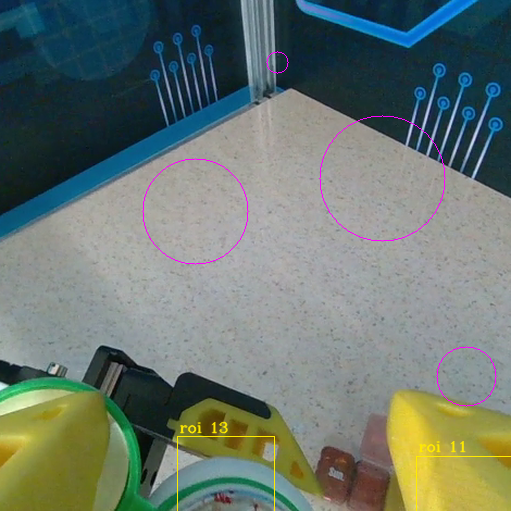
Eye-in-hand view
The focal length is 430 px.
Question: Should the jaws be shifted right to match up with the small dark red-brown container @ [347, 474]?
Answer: Yes.

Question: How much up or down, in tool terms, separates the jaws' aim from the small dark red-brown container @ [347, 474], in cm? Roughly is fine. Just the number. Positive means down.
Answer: 24

